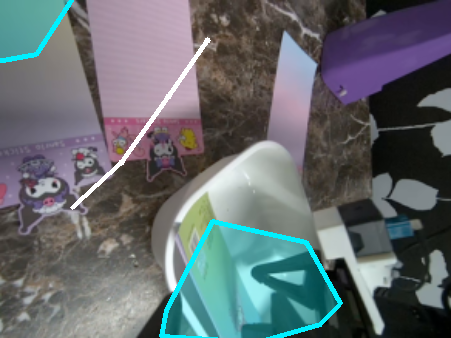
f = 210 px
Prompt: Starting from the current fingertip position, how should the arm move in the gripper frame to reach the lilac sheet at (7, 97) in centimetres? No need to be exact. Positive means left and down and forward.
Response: (14, -7, 8)

